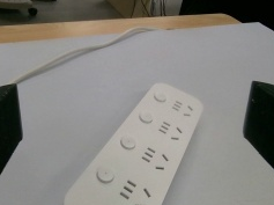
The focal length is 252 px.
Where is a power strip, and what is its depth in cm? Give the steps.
Location: (139, 153)
Opposite edges: (110, 140), (169, 187)
Apparent size = √((169 − 110)² + (187 − 140)²) = 75 px
Actual size ≈ 6.6 cm
Depth = focal length × actual size / apparent size = 252 × 6.6 / 75 = 22.2 cm
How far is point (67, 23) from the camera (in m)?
0.511
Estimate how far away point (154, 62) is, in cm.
41.5
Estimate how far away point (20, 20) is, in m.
1.669
